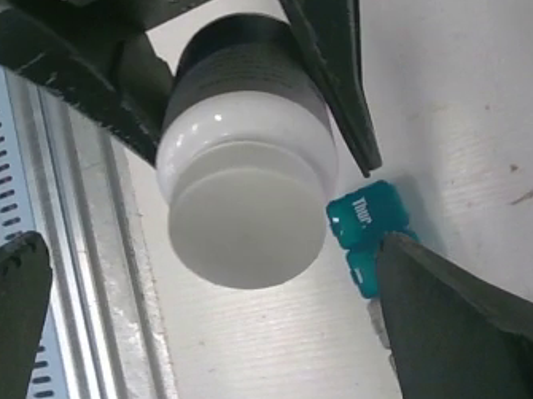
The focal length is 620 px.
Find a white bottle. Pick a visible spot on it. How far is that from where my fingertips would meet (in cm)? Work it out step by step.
Where the fingertips would meet: at (214, 244), depth ≈ 14.9 cm
White bottle: at (247, 154), depth ≈ 14.9 cm
Forward = object depth − fingertip depth = 14.9 − 14.9 = 0.0 cm
Right of the fingertips ≈ 0.8 cm
Down from the fingertips ≈ -2.2 cm
Total distance = √(forward² + right² + down²) = √(0.0² + 0.8² + (-2.2)²) = 2.3 cm
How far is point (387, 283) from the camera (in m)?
0.141
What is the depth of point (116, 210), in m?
0.435
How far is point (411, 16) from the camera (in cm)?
35.6
